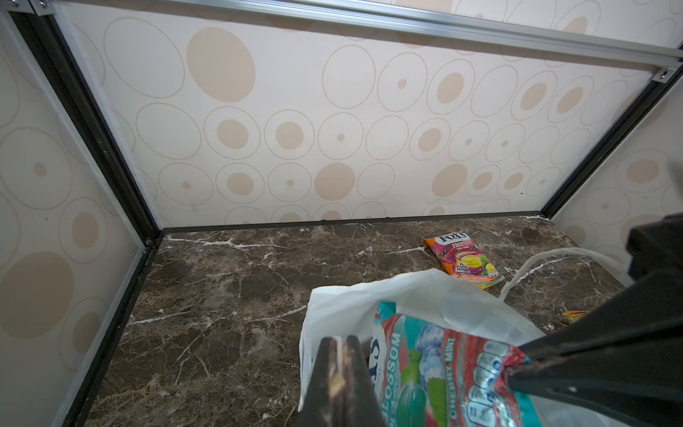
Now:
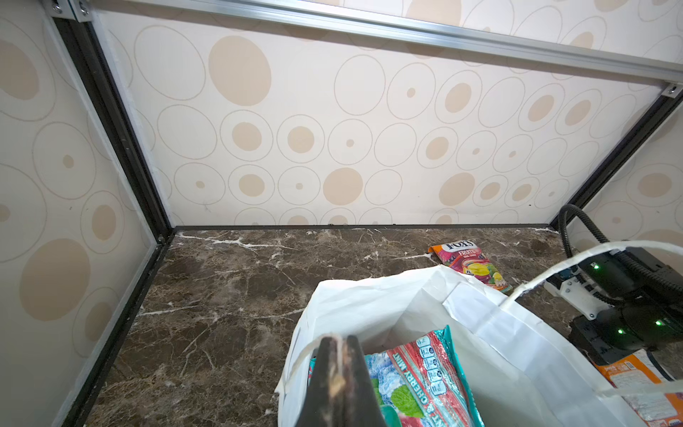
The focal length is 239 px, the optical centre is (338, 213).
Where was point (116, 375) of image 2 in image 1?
[108, 388]
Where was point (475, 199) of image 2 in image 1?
[467, 190]
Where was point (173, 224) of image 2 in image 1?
[160, 226]
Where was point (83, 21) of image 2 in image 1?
[43, 15]
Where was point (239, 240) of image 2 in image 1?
[230, 241]
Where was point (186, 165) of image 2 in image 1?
[170, 165]
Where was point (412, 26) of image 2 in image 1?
[401, 14]
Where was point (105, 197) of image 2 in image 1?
[85, 204]
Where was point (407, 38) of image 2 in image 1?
[397, 28]
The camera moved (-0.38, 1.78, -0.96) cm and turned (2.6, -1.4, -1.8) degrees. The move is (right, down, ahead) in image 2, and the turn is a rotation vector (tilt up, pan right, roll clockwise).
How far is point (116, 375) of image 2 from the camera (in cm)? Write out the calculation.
Match in image 1: (108, 388)
Lens distortion: small, but non-square pixels can throw off triangulation
Depth by eye ≈ 34.5 cm
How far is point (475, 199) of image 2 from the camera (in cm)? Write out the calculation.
Match in image 1: (467, 190)
Lens distortion: small
Without the rotation = (467, 190) rotated by (-2.6, 1.4, 1.8) degrees = (475, 205)
Disparity in y = 205 - 199 = 6 px, too small to triangulate
Depth by eye ≈ 71.7 cm
